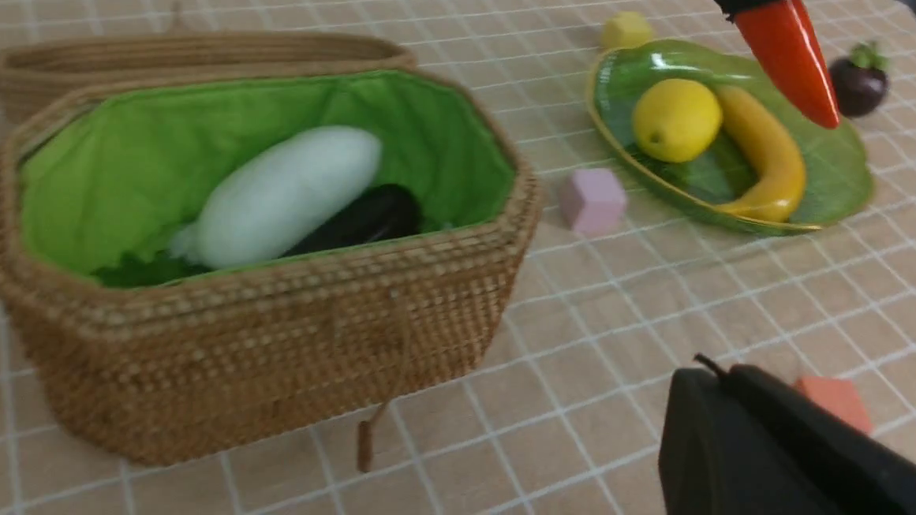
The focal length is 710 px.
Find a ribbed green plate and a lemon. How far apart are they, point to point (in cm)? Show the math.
Ribbed green plate: at (704, 182), depth: about 63.1 cm
Lemon: at (678, 113), depth: about 58.9 cm
Difference in the image plane: about 6.4 cm
Depth difference = 63.1 - 58.9 = 4.2 cm
Straight-line distance = sqrt(difference in the image plane^2 + depth difference^2) = sqrt(6.4^2 + 4.2^2) = 7.7 cm
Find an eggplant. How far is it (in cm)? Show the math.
Pixel: (858, 72)
Edge pixels: (852, 49), (870, 112)
Size in the image = sqrt((870 - 852)^2 + (112 - 49)^2) = 66 px
Physical size: about 6.8 cm
Distance = focal length * physical size / size in the image = 710 * 6.8 / 66 = 73.2 cm
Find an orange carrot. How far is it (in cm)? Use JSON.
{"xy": [773, 24], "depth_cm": 33.4}
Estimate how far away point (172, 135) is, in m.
0.409
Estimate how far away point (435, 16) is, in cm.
75.7
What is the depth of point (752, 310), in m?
0.532
